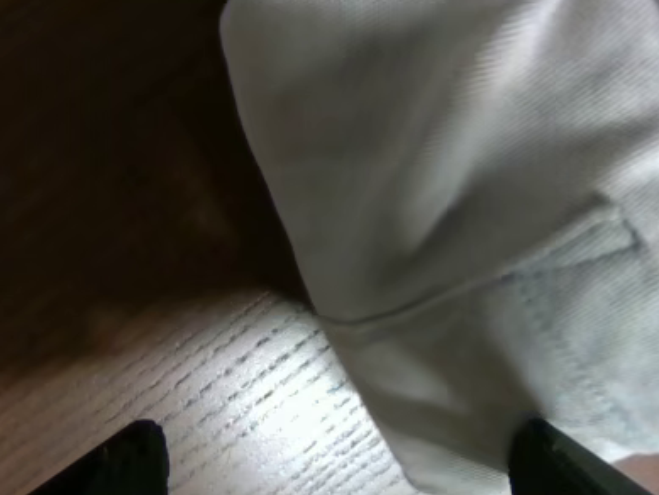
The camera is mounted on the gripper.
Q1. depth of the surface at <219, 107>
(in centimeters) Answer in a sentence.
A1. From where the picture was taken, the surface at <219, 107> is about 11.2 centimeters away.

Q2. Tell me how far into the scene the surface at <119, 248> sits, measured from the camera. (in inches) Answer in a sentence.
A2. The surface at <119, 248> has a depth from the camera of 4.4 inches.

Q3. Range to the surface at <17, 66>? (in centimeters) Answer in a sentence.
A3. The z-distance from the camera to the surface at <17, 66> is 10.1 centimeters.

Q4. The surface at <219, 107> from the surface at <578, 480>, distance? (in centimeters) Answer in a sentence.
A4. The distance separating the surface at <219, 107> and the surface at <578, 480> is roughly 9.0 centimeters.

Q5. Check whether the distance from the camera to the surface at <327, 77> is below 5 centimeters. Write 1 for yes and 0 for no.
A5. 0

